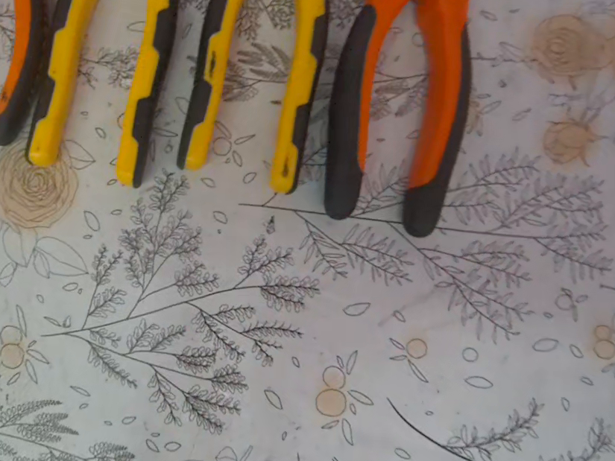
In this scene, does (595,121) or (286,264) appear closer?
(286,264)

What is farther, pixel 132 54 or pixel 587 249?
pixel 587 249

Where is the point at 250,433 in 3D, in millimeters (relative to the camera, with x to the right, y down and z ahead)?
(-24, 81, 211)

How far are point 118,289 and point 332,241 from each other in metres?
0.10

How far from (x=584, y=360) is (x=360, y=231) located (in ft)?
0.35

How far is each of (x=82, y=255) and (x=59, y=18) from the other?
9.2 centimetres

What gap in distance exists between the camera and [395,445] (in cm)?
22.5

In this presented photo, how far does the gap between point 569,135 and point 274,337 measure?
152 mm

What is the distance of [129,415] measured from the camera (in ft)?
0.65

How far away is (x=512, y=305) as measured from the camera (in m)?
0.24

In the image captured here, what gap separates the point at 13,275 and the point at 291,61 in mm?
151

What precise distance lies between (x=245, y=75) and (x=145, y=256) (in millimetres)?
87

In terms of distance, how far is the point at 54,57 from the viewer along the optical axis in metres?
0.19

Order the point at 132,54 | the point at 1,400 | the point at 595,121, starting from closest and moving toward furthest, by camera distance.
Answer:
the point at 1,400 → the point at 132,54 → the point at 595,121

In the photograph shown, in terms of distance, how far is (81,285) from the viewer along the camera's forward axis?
0.656 ft

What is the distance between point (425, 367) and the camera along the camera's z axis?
0.762ft

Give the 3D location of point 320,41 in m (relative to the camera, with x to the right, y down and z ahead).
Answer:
(0.002, -0.071, 0.220)

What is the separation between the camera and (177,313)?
0.21m

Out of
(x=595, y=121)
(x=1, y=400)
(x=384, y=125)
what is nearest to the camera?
(x=1, y=400)

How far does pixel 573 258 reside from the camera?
25.4 centimetres

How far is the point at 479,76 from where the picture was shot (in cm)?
25.4

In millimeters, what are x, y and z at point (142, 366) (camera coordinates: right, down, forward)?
(-70, 54, 202)

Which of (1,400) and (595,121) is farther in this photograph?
(595,121)
